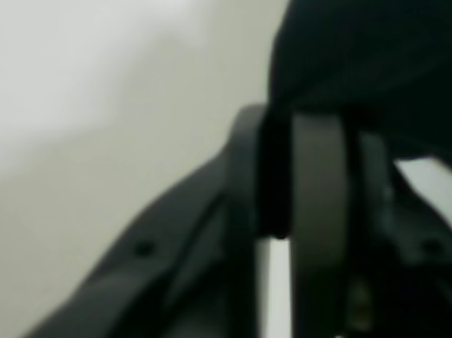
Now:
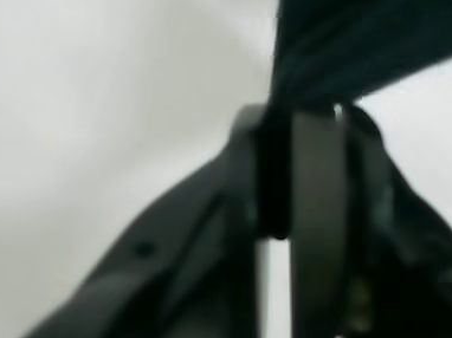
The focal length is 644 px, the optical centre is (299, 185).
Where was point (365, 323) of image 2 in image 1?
on the gripper
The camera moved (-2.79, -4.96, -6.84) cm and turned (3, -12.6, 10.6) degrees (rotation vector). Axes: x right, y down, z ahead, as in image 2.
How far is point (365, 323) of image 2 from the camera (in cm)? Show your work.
Match in image 1: it moves with the camera, so can't triangulate
Depth ≈ 9.6 cm
